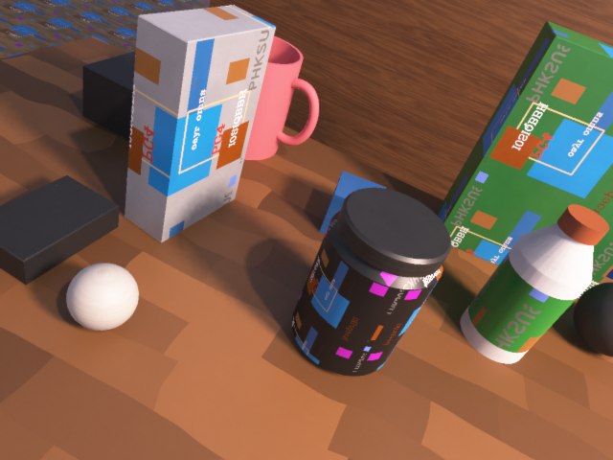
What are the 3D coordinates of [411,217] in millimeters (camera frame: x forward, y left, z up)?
(307, -67, 8)

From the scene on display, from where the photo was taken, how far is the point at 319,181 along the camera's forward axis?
20.90 inches

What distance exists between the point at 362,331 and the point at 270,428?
0.270ft

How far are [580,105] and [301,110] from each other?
0.61 m

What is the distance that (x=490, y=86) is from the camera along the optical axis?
79.2 cm

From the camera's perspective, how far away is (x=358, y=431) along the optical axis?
1.023 ft

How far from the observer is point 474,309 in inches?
15.79

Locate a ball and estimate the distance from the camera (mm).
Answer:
(102, 296), 290 mm

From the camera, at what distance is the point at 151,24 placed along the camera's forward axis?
0.30 meters

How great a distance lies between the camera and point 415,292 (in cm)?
28.7

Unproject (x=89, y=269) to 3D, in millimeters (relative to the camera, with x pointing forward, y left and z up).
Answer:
(298, 134, -25)

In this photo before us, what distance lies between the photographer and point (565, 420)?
36.9 centimetres

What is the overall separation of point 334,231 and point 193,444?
149mm

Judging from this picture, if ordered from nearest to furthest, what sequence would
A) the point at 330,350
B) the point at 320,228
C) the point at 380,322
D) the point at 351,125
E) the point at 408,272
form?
the point at 408,272
the point at 380,322
the point at 330,350
the point at 320,228
the point at 351,125

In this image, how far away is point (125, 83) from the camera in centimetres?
45.9

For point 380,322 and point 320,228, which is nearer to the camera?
point 380,322

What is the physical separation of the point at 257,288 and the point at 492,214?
0.817ft

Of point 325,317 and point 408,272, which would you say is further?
point 325,317
